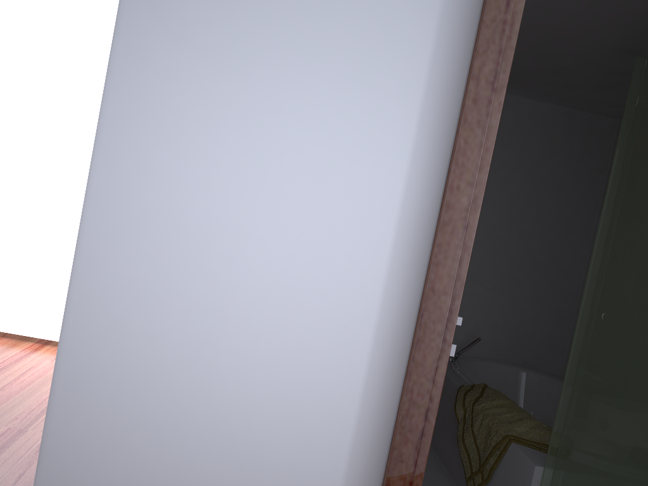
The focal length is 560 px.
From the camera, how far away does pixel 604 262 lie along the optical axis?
212cm

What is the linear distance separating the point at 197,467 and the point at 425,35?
105 centimetres

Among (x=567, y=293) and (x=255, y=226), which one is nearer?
(x=255, y=226)

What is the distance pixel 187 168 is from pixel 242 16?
0.33m

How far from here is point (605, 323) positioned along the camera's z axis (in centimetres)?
205

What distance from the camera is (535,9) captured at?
2.47 metres

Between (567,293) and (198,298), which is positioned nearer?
(198,298)

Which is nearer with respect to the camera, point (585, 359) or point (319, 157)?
point (319, 157)

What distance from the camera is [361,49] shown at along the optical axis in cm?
118

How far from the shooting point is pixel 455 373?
3469 millimetres

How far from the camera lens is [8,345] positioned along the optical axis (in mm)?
3695

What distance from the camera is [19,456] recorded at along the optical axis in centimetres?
237

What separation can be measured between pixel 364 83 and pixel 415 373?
62 cm

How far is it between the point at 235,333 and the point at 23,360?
9.47 ft

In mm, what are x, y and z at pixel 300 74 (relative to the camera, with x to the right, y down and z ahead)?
(-50, -354, 1177)

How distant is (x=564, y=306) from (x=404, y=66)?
334 centimetres

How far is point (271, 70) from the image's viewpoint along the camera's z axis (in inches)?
46.1

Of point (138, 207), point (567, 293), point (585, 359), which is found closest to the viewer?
point (138, 207)

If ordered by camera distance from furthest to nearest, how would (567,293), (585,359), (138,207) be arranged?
(567,293) → (585,359) → (138,207)

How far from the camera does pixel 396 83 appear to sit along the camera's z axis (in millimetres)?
1194

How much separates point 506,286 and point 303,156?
10.3 feet

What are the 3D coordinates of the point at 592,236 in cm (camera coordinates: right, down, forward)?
(192, -4, 401)

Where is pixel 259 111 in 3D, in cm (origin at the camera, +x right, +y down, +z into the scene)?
(-14, -28, 118)
